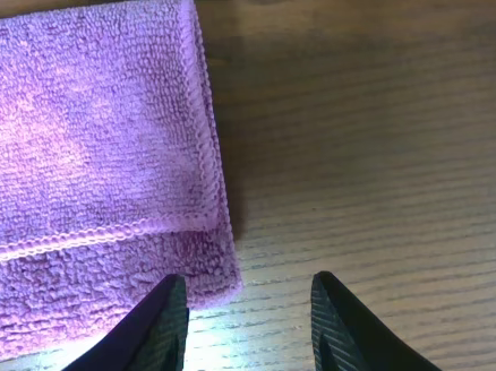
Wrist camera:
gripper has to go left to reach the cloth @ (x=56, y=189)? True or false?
True

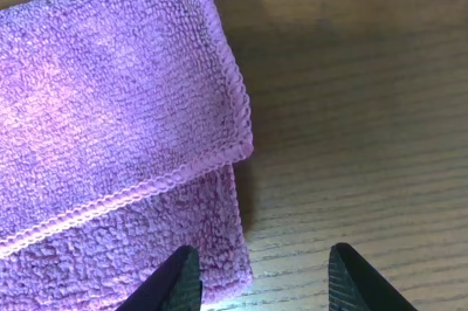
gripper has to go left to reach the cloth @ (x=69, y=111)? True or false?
True

